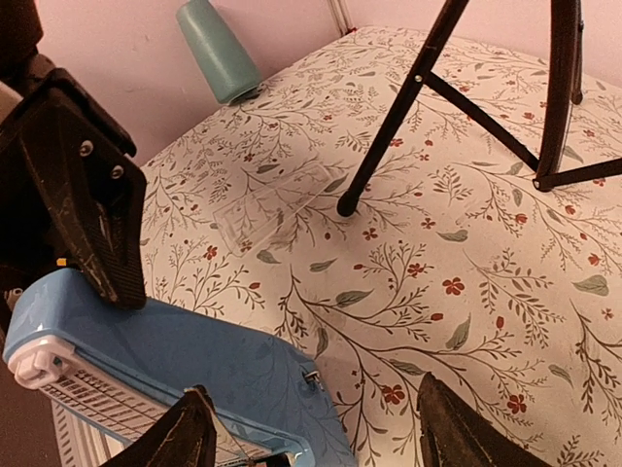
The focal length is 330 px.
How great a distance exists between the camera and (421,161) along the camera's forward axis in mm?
341

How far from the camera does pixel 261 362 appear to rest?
16.3 cm

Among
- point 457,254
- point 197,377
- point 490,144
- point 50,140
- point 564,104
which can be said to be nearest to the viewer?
point 50,140

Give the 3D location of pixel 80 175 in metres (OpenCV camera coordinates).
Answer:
(-0.078, -0.019, 0.092)

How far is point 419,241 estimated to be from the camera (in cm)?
28.1

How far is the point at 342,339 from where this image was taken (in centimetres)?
24.9

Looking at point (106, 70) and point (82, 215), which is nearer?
point (82, 215)

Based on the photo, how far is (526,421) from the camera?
0.16m

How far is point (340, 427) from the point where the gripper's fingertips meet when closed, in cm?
13.5

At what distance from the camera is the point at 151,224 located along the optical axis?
44.4 cm

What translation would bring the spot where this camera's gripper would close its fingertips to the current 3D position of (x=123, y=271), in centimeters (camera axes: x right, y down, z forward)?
(-6.5, -3.9, 0.6)

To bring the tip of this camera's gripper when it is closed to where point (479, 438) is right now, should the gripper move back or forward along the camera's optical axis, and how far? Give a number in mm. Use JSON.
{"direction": "back", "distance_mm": 35}

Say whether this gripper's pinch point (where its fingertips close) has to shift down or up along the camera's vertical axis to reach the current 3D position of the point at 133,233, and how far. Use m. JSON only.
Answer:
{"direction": "up", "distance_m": 0.052}

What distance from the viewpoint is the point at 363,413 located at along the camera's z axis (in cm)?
20.7

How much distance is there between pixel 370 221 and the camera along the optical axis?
0.31 m

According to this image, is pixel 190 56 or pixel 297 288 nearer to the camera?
pixel 297 288

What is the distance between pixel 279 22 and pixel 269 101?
26.2 centimetres

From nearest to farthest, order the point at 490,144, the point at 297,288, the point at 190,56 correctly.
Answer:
the point at 297,288
the point at 490,144
the point at 190,56

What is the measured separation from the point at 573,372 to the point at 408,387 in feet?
0.40

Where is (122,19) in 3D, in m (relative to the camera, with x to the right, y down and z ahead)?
(-0.357, -0.399, 0.467)

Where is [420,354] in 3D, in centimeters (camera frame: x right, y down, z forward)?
(7.8, 8.9, 22.0)

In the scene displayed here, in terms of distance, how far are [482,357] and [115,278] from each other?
8.89 inches

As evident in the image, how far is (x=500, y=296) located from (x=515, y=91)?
0.31 m

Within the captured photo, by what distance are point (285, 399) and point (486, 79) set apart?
47.8cm

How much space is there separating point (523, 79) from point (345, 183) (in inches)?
12.52

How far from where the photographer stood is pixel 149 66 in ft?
1.80

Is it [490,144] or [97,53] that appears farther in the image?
[97,53]
